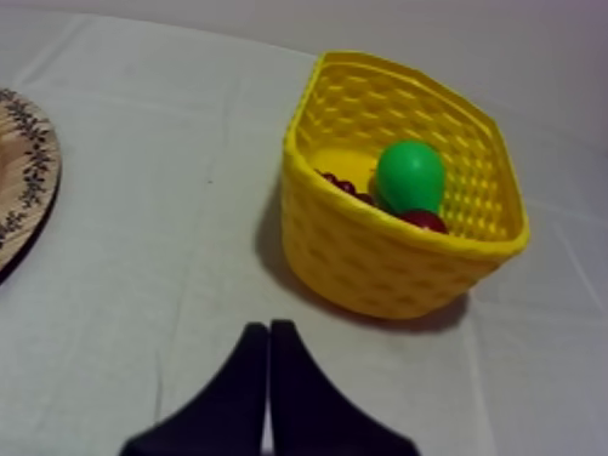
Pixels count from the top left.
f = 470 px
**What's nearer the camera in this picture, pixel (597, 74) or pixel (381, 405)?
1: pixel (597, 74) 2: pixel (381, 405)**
2

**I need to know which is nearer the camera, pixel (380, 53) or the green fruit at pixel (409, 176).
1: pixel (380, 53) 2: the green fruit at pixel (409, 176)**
2

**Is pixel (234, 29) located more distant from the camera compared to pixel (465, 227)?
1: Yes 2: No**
1

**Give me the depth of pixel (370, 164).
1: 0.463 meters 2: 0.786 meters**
1

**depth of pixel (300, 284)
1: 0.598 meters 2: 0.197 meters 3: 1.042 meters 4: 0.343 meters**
4

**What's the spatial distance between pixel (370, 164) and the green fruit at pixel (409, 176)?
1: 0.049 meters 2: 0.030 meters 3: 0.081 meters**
3

